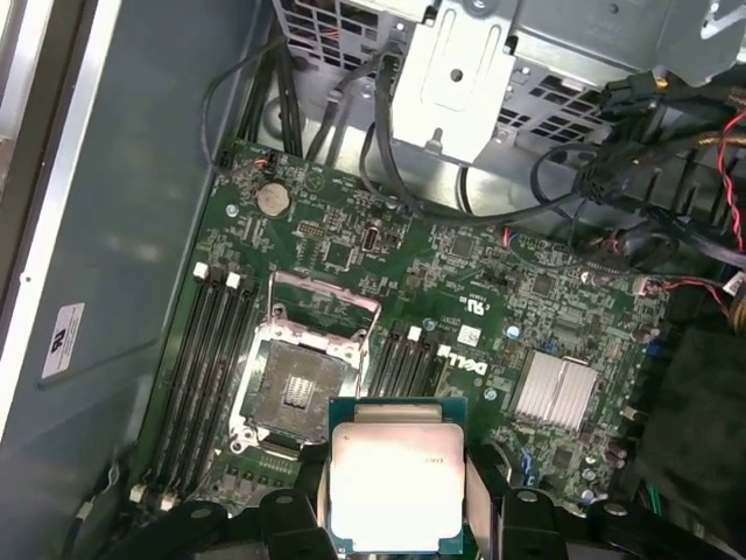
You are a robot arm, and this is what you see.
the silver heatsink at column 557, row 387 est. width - 4.4 cm
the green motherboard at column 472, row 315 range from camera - 30.4 cm
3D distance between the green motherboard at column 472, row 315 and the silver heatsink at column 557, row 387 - 7.2 cm
